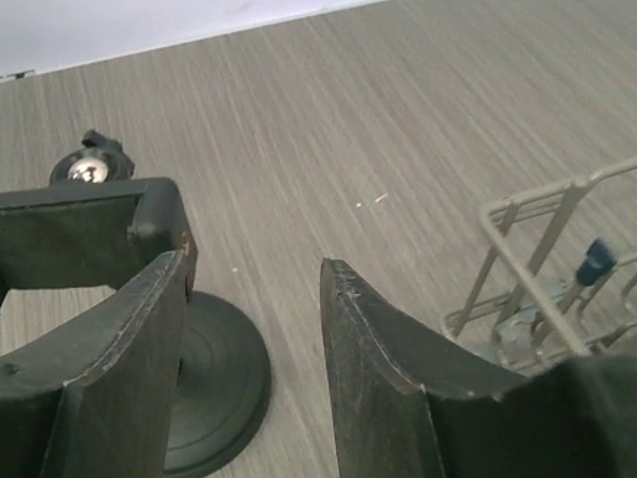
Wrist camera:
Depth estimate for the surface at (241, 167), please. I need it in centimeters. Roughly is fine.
approximately 43cm
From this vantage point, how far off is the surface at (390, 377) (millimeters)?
approximately 75mm
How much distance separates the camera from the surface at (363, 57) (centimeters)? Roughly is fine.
approximately 52cm
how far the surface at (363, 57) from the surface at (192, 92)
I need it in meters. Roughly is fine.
approximately 0.16m
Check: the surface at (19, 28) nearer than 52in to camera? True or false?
true
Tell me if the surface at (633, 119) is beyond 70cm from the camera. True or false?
false
